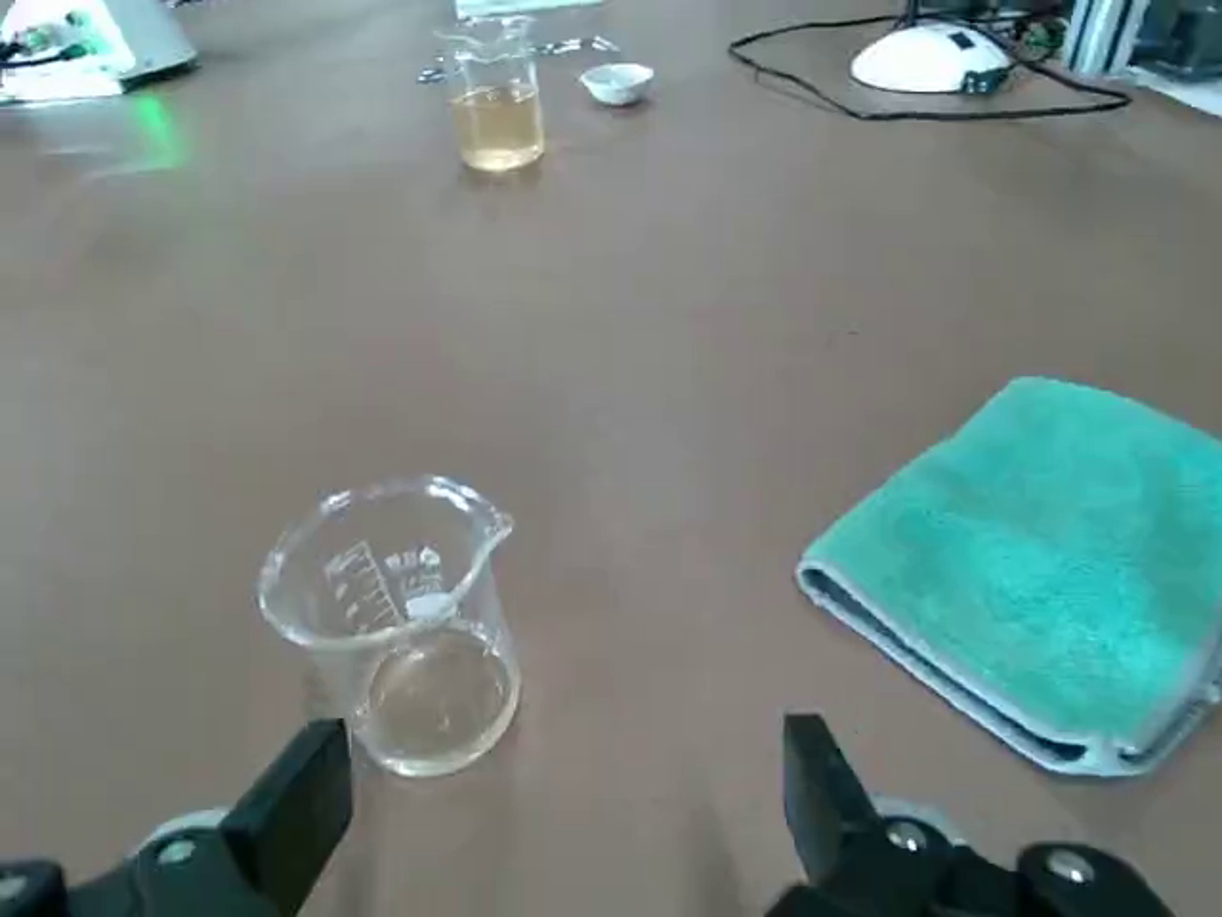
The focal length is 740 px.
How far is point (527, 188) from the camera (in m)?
0.567
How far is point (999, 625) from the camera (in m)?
0.232
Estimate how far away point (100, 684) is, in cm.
25.2
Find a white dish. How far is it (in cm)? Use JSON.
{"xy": [617, 85], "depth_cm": 68.8}
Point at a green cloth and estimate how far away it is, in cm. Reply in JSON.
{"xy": [1041, 553], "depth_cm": 24.8}
